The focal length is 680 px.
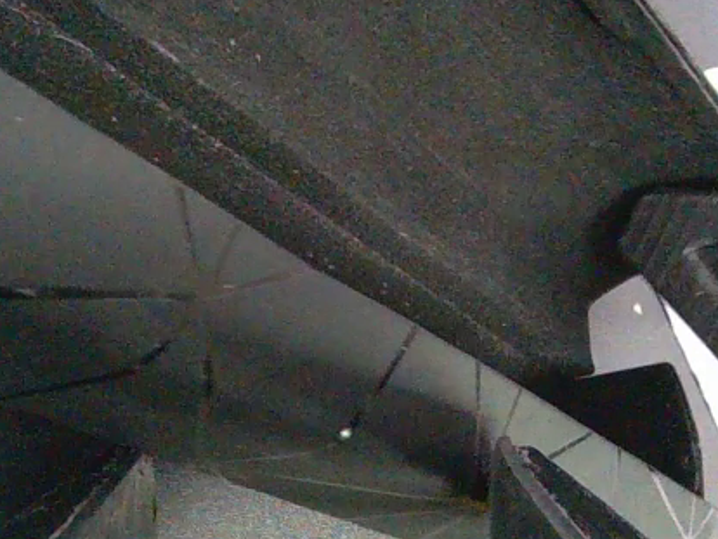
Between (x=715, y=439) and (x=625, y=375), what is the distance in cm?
12.0

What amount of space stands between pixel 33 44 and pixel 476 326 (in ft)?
0.335

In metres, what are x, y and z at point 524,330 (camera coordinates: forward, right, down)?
(0.160, 0.038, 0.014)

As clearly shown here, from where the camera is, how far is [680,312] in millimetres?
151

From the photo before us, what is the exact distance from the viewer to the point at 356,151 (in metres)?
0.127

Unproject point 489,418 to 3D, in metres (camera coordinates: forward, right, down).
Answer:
(0.105, 0.020, 0.023)

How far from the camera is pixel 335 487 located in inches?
3.77

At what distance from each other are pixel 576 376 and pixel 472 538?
0.073 m

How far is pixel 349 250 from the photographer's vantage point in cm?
13.0

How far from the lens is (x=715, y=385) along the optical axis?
260 millimetres

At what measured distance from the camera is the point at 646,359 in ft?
0.729

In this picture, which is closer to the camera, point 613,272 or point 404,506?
point 404,506

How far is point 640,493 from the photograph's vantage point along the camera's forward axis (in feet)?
0.427

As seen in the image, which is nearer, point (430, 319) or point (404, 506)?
point (404, 506)

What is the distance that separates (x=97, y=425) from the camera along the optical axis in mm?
78

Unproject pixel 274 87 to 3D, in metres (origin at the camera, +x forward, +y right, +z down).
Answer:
(0.115, -0.014, -0.031)

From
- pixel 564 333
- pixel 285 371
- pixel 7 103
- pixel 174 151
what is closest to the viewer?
pixel 7 103

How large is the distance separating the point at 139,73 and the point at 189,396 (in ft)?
0.173

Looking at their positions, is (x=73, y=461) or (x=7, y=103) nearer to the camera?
(x=7, y=103)

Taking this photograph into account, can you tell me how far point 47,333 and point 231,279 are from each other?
0.021 m

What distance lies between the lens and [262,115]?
11.5 cm

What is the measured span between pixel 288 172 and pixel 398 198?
24 millimetres

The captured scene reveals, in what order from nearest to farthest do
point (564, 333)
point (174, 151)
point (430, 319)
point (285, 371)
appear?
1. point (285, 371)
2. point (174, 151)
3. point (430, 319)
4. point (564, 333)
